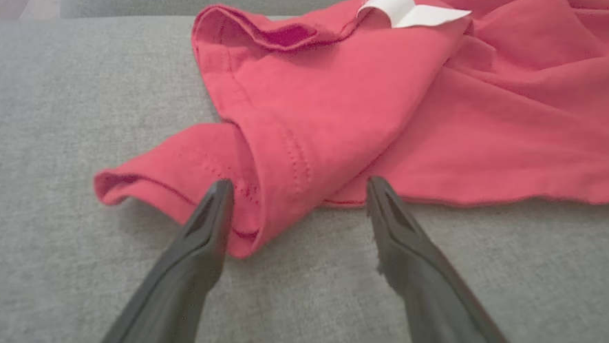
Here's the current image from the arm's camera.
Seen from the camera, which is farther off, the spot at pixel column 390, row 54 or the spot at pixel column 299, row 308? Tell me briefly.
Farther: the spot at pixel column 390, row 54

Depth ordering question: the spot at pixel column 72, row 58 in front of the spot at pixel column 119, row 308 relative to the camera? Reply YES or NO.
NO

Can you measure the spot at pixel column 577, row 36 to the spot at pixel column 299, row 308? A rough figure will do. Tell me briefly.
It's about 24 cm.

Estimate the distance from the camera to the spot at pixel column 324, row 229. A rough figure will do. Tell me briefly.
Approximately 12 cm.

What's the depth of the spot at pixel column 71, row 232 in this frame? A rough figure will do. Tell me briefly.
11 cm or so.

